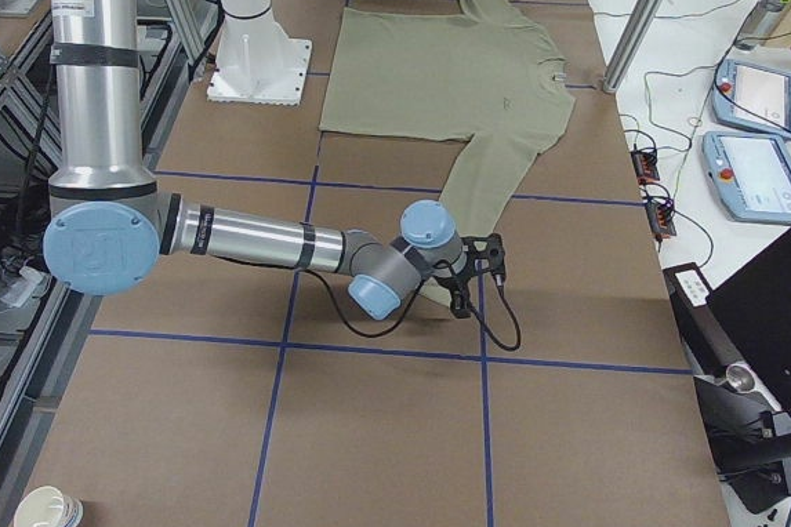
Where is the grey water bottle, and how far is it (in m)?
(776, 2), 1.571 m
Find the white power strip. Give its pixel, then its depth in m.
(18, 295), 1.845 m
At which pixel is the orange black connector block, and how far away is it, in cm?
(646, 167), 137.5 cm
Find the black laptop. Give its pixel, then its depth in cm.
(772, 311), 85.9 cm
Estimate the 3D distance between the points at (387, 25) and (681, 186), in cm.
97.7
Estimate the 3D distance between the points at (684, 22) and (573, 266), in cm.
121.2
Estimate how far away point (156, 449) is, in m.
0.912
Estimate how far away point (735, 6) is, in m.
1.848
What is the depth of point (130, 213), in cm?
58.1
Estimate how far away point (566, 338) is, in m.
1.031
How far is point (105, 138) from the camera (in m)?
0.579
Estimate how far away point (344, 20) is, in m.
1.622
